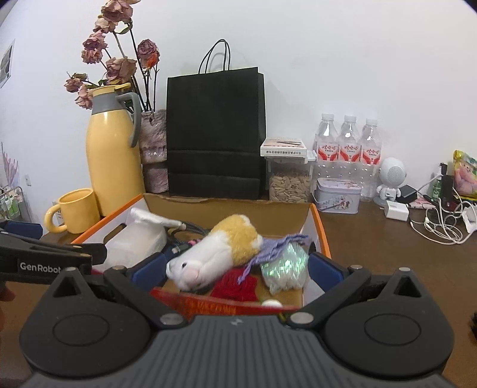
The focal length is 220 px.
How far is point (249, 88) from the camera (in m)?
0.458
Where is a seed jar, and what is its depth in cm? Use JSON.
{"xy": [289, 185], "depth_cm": 51.4}
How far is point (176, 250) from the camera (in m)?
0.308
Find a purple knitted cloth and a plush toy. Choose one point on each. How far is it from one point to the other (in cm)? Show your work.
Purple knitted cloth: pixel (274, 245), depth ≈ 26.4 cm
Plush toy: pixel (221, 248), depth ≈ 25.3 cm
Gap across the image ≈ 6.4 cm
Depth gap = 26.4 - 25.3 = 1.1 cm
Total distance = √(gap across the image² + depth gap²) = √(6.4² + 1.1²) = 6.5 cm
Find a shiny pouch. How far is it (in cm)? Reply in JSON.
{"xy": [283, 266], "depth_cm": 25.3}
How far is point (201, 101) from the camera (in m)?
0.508
